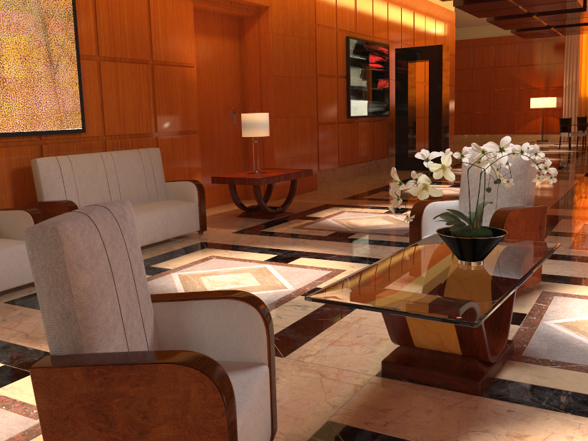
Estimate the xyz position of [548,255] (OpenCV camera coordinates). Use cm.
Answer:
(130, 18, 328)

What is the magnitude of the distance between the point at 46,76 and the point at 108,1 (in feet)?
3.96

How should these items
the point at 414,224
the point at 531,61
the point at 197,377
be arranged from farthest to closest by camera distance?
the point at 531,61 > the point at 414,224 > the point at 197,377

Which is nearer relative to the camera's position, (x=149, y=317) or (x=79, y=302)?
(x=79, y=302)

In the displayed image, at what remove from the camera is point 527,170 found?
14.3 feet

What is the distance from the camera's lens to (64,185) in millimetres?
5613

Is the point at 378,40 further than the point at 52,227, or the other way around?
the point at 378,40

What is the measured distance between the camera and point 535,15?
14.8 meters

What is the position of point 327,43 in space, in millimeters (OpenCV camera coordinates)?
(573, -2997, 10722)

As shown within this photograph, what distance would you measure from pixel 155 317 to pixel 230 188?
5.34m

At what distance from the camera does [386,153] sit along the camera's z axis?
13.4m

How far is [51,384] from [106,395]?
0.17 metres

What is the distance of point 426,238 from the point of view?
3775 millimetres

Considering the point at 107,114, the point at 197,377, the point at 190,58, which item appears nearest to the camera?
the point at 197,377

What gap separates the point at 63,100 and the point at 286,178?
2778mm

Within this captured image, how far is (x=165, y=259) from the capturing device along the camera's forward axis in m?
5.62

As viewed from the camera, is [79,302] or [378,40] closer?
[79,302]

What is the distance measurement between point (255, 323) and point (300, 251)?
11.5 ft

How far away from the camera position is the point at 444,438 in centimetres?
245

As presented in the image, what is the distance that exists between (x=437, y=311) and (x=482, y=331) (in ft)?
1.55

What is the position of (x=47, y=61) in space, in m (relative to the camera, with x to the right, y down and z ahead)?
(-2.26, -1.46, 5.72)

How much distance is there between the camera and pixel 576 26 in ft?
55.8

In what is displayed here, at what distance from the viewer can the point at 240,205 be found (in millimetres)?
7720
